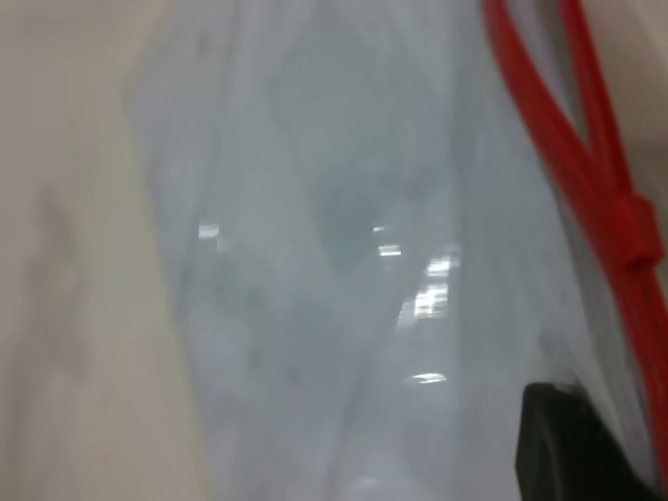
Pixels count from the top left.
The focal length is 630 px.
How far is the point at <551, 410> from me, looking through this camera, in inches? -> 4.3
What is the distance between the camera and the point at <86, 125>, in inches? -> 14.6
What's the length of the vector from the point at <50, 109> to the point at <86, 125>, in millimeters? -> 46
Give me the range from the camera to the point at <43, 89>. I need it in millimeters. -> 406
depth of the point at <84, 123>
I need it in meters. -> 0.372
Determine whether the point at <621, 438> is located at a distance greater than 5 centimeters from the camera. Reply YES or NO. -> YES
